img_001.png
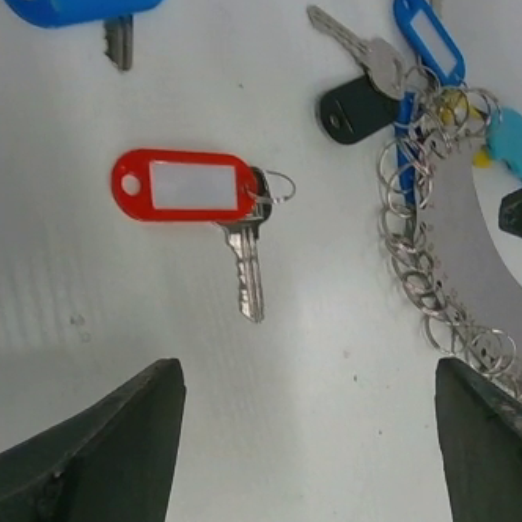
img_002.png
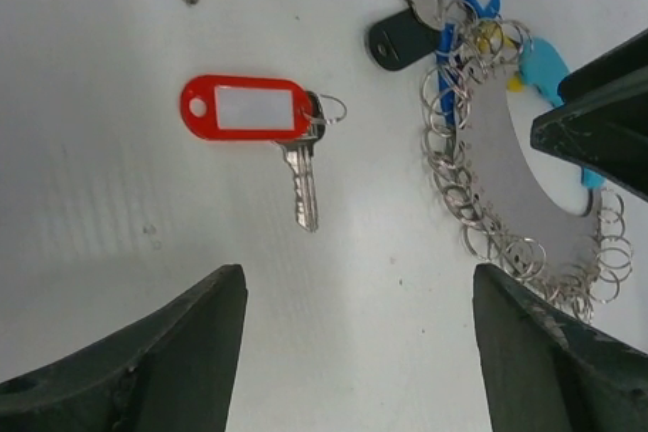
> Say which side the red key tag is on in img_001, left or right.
left
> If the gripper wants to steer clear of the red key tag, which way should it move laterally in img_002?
right
